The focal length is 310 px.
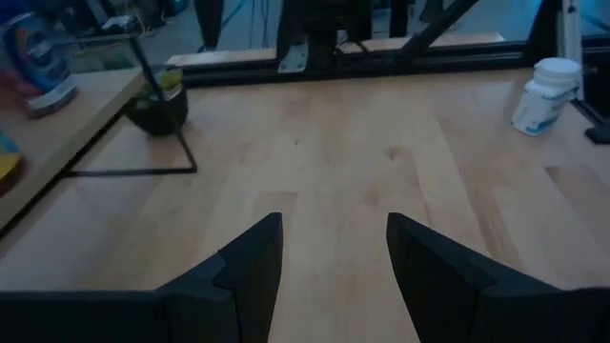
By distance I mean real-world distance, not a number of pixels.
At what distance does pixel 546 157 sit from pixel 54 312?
0.452m

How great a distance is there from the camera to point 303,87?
0.559 meters

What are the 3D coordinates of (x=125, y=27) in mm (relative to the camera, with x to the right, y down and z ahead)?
(-2213, -1785, 3704)

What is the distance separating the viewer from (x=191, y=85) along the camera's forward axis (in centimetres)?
61.1

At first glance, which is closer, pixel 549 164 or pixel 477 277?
pixel 477 277

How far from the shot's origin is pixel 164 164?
43.6cm

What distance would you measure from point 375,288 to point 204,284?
23.6cm

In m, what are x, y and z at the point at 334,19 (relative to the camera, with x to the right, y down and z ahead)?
(0.044, -0.261, 0.519)

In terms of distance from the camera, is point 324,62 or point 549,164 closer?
point 549,164

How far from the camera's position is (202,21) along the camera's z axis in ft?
0.754

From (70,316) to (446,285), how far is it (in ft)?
0.222

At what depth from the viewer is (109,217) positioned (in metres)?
0.371

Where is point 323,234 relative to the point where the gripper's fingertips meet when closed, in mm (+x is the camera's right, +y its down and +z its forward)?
(6, 43, 207)

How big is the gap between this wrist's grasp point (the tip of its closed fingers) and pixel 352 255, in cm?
19.7

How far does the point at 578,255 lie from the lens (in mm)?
268

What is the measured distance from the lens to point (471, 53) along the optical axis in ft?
1.807

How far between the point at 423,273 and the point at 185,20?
4776 mm

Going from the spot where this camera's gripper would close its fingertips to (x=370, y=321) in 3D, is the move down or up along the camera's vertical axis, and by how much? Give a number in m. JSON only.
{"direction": "down", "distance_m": 0.100}

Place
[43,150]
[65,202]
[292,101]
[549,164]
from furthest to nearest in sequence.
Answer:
1. [292,101]
2. [65,202]
3. [549,164]
4. [43,150]

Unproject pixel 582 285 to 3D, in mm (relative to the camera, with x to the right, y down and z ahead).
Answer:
(225, 91, 249)

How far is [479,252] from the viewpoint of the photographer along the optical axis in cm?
28.2

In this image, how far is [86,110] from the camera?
0.855ft

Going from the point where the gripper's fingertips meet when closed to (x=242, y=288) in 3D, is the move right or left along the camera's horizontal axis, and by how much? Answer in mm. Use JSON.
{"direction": "left", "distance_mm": 23}

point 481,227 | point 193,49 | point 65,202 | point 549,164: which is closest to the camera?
point 481,227

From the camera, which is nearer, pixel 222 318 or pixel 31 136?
pixel 222 318

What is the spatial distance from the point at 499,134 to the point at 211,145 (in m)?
0.399

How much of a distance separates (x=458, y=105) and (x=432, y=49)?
0.166 m
